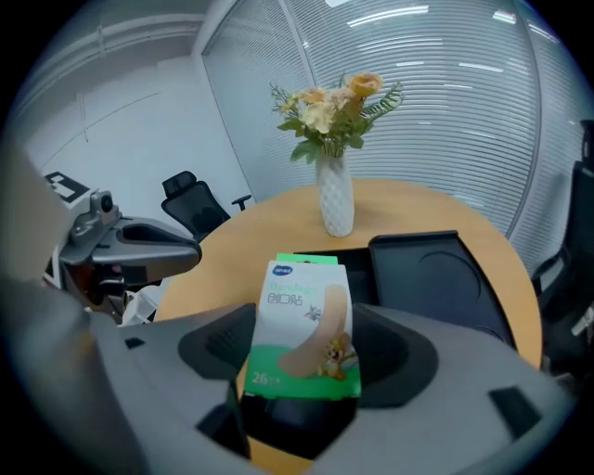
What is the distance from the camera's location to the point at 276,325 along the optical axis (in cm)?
8.5

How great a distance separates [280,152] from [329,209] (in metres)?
0.917

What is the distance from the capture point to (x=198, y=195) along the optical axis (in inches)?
45.91

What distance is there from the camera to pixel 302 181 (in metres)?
1.015

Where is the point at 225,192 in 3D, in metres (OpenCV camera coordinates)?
(-0.827, -0.483, 1.420)

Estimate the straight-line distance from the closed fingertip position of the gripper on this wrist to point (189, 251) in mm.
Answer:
109

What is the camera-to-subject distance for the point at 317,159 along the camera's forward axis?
9.24 inches

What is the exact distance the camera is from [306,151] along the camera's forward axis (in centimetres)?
22.7

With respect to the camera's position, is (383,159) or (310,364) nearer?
(310,364)

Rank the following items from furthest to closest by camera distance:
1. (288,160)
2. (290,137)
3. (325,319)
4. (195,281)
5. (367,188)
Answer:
(288,160), (290,137), (367,188), (195,281), (325,319)

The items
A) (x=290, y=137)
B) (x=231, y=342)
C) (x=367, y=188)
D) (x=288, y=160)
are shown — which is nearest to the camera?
(x=231, y=342)

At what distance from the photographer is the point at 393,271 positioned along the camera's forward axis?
14.9 centimetres

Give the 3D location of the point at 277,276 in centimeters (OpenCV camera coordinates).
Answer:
(-1.7, 3.2, 10.6)

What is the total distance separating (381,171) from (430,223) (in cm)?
47.3

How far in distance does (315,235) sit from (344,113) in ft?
0.878

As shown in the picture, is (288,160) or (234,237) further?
(288,160)

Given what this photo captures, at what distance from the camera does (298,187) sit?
2.527 ft

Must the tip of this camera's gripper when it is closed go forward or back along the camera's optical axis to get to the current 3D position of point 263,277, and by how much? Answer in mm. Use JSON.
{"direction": "forward", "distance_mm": 174}

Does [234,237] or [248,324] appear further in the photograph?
[234,237]

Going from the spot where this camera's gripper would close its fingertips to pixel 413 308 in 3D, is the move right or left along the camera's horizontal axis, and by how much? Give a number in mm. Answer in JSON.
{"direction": "right", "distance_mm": 122}

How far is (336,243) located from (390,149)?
598mm

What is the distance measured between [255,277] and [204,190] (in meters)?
1.384

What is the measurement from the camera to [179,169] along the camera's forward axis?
107.1 centimetres

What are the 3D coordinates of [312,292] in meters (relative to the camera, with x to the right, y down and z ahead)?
(0.009, 0.042, 0.099)

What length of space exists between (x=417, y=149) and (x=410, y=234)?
60.9cm

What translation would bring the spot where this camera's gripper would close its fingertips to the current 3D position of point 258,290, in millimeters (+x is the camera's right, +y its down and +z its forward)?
(-73, 53, 148)

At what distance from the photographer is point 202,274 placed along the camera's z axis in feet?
1.106
